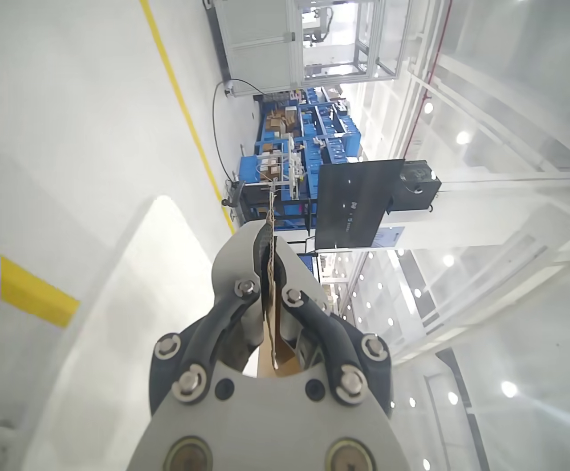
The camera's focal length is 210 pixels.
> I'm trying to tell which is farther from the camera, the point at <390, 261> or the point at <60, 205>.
I'd go with the point at <390, 261>.
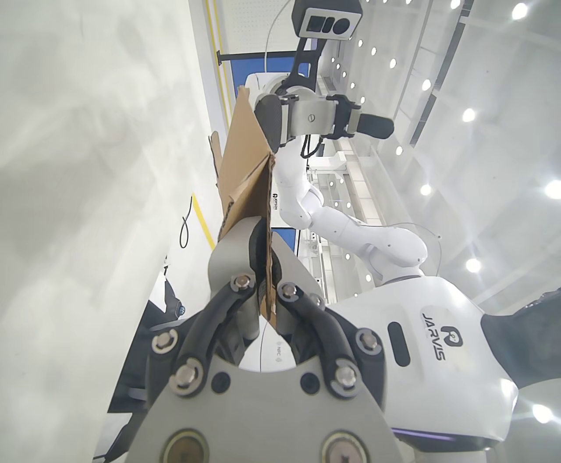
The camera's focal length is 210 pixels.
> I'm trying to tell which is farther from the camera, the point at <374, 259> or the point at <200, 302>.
I'd go with the point at <200, 302>.
